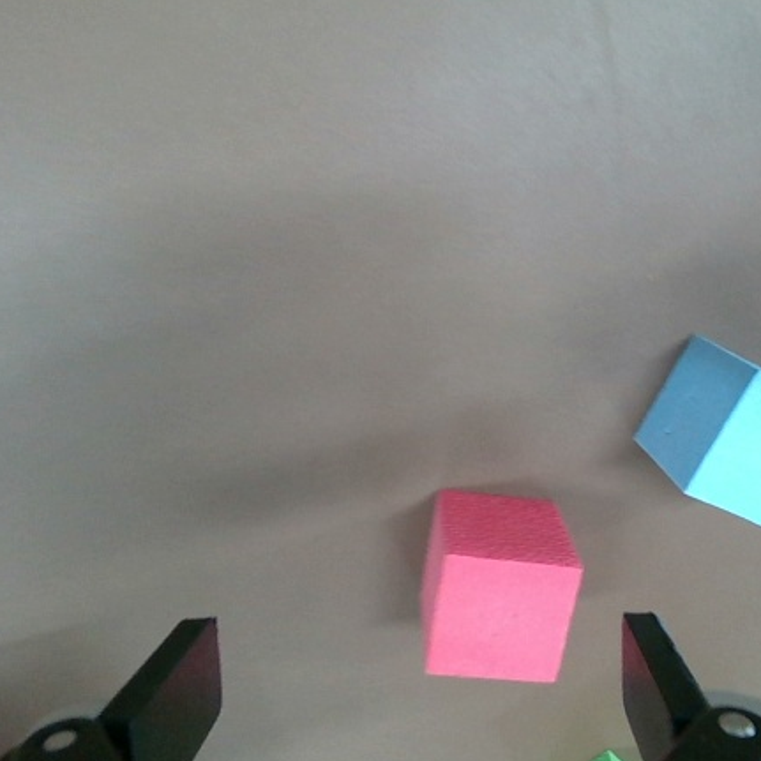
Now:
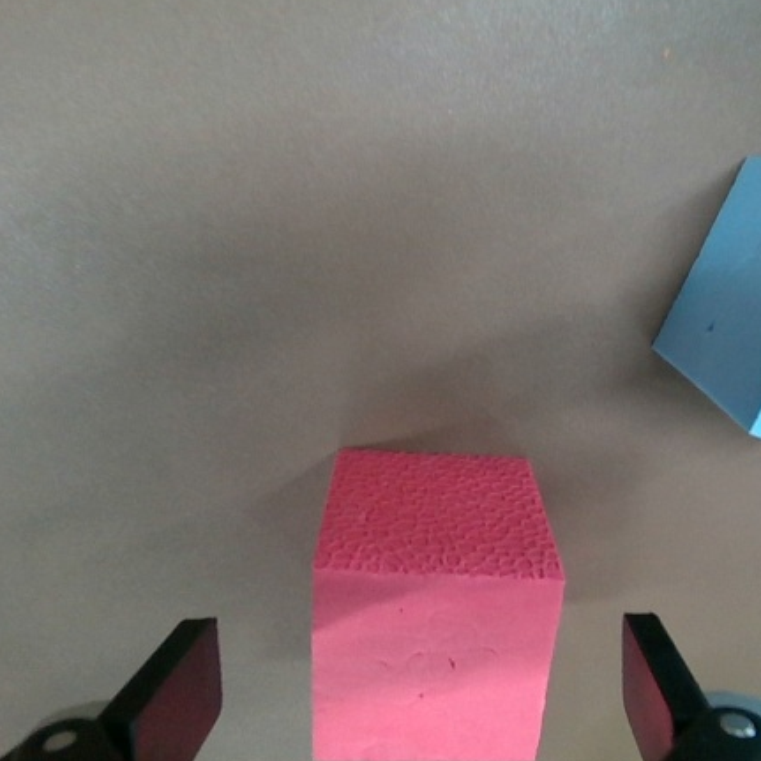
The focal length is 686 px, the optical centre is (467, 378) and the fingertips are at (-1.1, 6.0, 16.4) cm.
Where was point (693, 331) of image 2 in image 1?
[657, 432]
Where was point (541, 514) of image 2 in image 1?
[565, 534]
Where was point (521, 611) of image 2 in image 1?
[557, 587]
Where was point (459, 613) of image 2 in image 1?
[522, 585]
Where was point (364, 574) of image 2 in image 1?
[472, 559]
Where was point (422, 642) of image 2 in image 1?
[499, 601]
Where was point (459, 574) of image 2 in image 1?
[524, 562]
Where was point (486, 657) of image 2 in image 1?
[534, 613]
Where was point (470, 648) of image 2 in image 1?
[526, 607]
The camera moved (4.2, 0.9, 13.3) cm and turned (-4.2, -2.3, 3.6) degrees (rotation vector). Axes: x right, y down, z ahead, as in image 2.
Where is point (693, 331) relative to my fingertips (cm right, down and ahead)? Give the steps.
Match in image 1: (657, 432)
Lens distortion: small
With the camera's turn undone = (657, 432) rotated by (4.2, 2.3, -3.6) degrees = (688, 369)
Parallax in y = 369 - 331 = 38 px
Pixels from centre = 369 - 378 = -9 px
Depth = (focal length · move down - pixels from centre · move ahead) / parallax = (686 · 0.9 - (-9) · 13.3) / 38 = (617.4 - (-119.7)) / 38 = 737.1 / 38 = 19.4 cm
Right of the camera = (x - centre x) · depth / focal length = (693 - 467) · 19.4 / 686 = 6.4 cm
Down from the camera = (y - centre y) · depth / focal length = (331 - 378) · 19.4 / 686 = -1.3 cm
Offset = (right, down, depth) - fingertips = (6.4, -1.3, 19.4) - (-1.1, 6.0, 16.4) = (7.5, -7.3, 3.0) cm
Between the fingers? no
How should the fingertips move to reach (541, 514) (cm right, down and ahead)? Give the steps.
Match in image 1: (565, 534)
Lens distortion: small
With the camera's turn undone = (565, 534) rotated by (4.2, 2.3, -3.6) degrees = (600, 476)
Parallax in x = 600 - 541 = 59 px
Pixels from centre = 600 - 467 = 133 px
Depth = (focal length · move right - pixels from centre · move ahead) / parallax = (686 · 4.2 - 133 · 13.3) / 59 = (2881.2 - 1768.9) / 59 = 1112.3 / 59 = 18.9 cm
Right of the camera = (x - centre x) · depth / focal length = (541 - 467) · 18.9 / 686 = 2.0 cm
Down from the camera = (y - centre y) · depth / focal length = (514 - 378) · 18.9 / 686 = 3.7 cm
Offset = (right, down, depth) - fingertips = (2.0, 3.7, 18.9) - (-1.1, 6.0, 16.4) = (3.1, -2.3, 2.5) cm
Between the fingers? no
